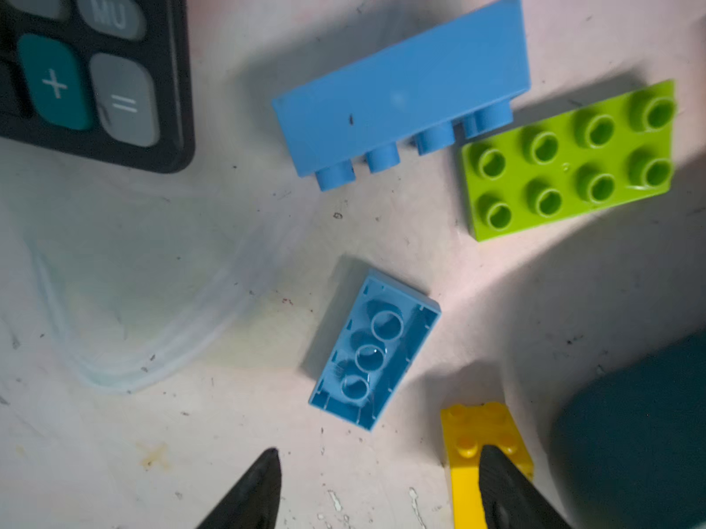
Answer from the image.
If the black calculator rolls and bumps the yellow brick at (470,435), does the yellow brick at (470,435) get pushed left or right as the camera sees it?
right
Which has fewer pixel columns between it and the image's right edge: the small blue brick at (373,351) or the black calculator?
the small blue brick
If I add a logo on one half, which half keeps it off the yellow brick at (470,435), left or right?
left
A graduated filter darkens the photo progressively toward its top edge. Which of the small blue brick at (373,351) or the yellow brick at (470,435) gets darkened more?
the small blue brick
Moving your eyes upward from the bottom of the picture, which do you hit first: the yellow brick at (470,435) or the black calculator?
the yellow brick
